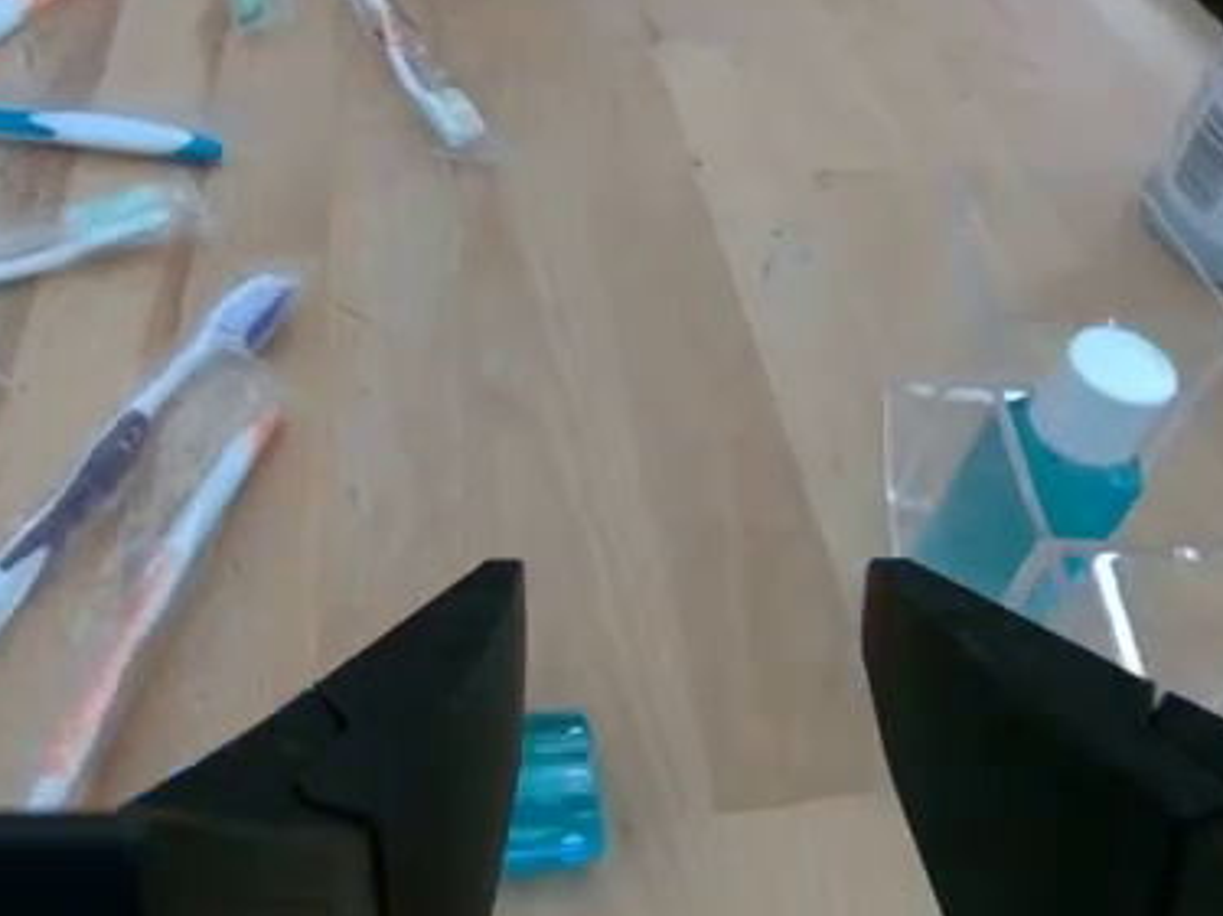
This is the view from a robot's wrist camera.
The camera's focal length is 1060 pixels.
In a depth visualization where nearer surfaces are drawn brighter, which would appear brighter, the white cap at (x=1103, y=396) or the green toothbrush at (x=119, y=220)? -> The white cap
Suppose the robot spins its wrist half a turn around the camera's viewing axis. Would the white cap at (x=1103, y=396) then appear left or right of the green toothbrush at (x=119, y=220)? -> Left
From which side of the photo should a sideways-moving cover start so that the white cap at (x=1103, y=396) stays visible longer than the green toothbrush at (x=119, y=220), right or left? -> Left
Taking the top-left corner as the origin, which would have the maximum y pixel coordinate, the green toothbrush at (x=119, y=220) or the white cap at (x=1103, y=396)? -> The white cap
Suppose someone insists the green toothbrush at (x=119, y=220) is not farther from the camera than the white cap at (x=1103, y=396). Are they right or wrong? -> Wrong
